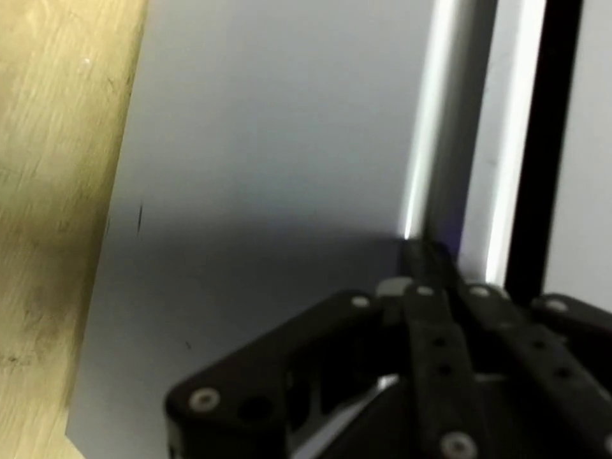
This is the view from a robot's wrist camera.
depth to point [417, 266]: 148 millimeters.
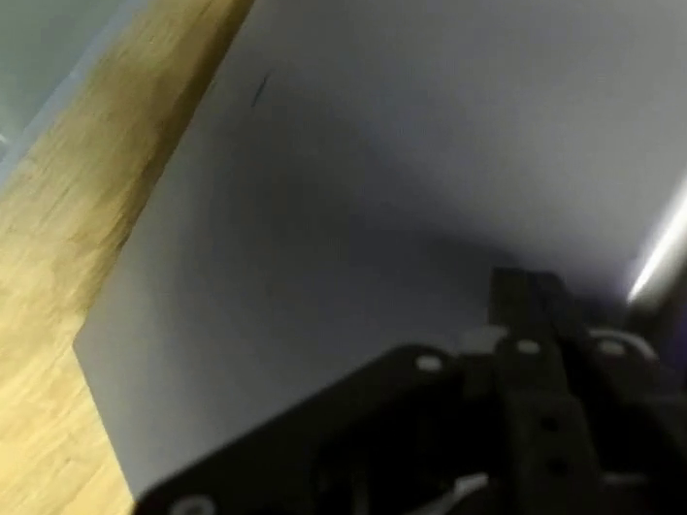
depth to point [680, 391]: 117 millimeters.
